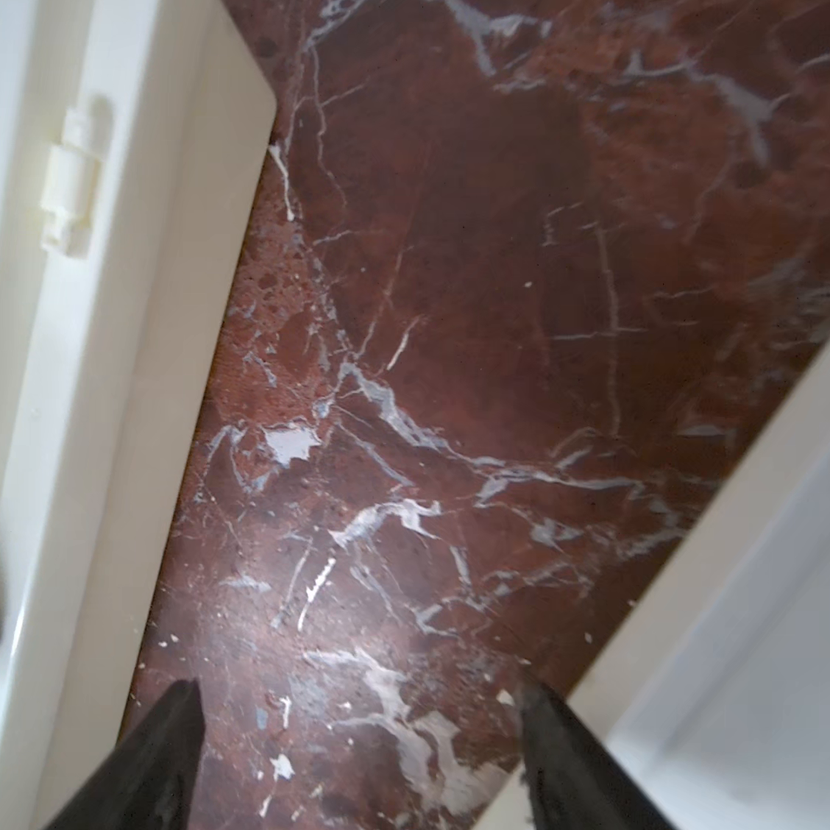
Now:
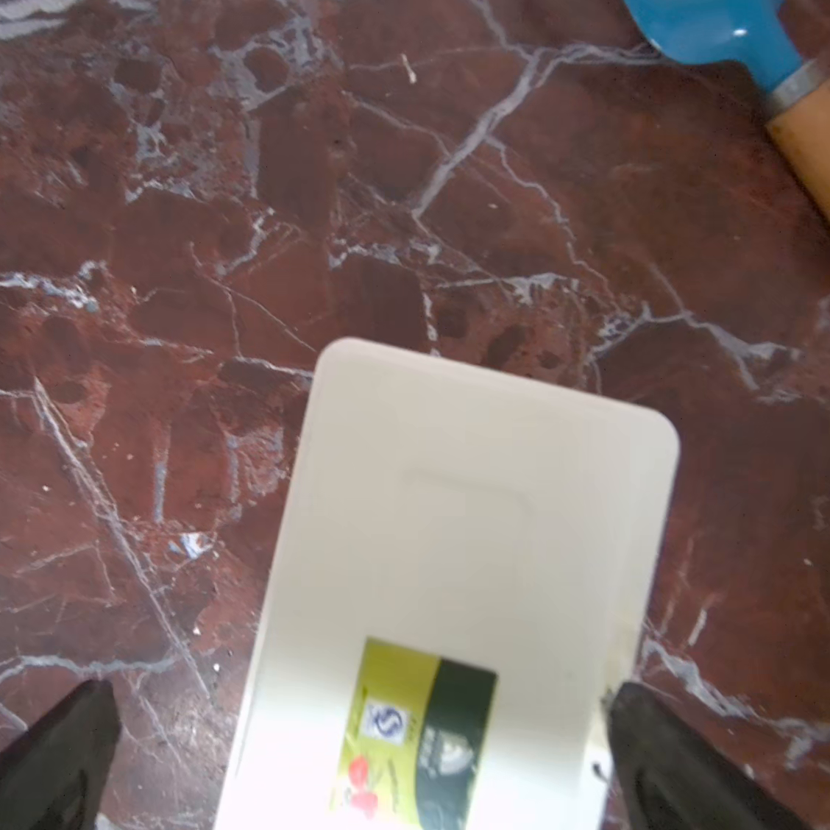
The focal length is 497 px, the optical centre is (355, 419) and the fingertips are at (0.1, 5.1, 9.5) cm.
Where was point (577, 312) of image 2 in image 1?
out of view
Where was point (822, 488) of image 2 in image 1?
[557, 198]
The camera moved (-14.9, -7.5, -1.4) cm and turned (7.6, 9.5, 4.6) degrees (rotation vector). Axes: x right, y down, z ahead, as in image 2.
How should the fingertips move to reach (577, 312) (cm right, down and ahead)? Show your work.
Match in image 1: out of view, so can't triangulate
Depth by eye ≈ 19.9 cm
Right of the camera ≈ 8.9 cm
Down from the camera ≈ -4.0 cm
Offset = (right, down, depth) - fingertips = (8.9, -4.0, 19.9) - (0.1, 5.1, 9.5) = (8.8, -9.1, 10.4) cm
If I closed now, would that point be between the fingertips? no
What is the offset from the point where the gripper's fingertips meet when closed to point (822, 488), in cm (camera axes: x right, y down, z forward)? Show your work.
Match in image 1: (557, 198)
Lens distortion: small
With the camera's turn undone = (557, 198) rotated by (-7.6, -9.5, -4.6) degrees = (445, 271)
Parallax in x = 445 - 822 = -377 px
Pixels from centre = 445 - 355 = 90 px
Depth = (focal length · move right - pixels from centre · move ahead) / parallax = (497 · (-14.9) - 90 · (-1.4)) / (-377) = (-7405.3 - (-126)) / (-377) = -7279.3 / (-377) = 19.3 cm
Right of the camera ≈ 18.2 cm
Down from the camera ≈ 2.5 cm
Offset = (right, down, depth) - fingertips = (18.2, 2.5, 19.3) - (0.1, 5.1, 9.5) = (18.1, -2.6, 9.8) cm
If I closed now, would that point be between the fingertips? no
